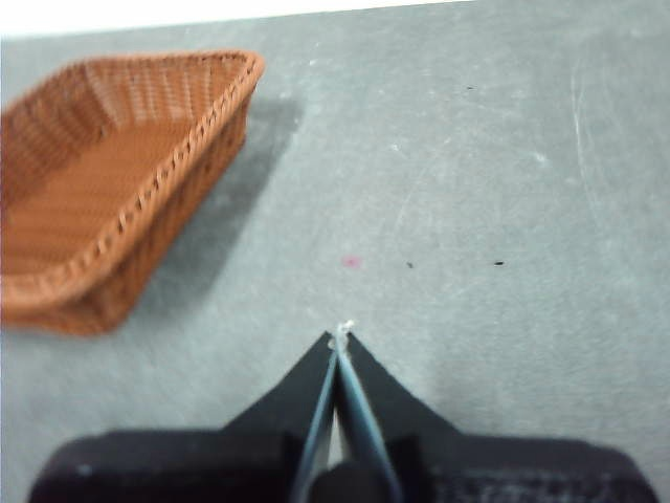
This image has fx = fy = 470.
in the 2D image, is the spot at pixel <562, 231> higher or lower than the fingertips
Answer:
higher
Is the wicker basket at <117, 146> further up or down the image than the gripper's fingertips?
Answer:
up
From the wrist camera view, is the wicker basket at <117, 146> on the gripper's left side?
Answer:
yes
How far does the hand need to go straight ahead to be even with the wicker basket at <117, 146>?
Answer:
approx. 30.7 centimetres
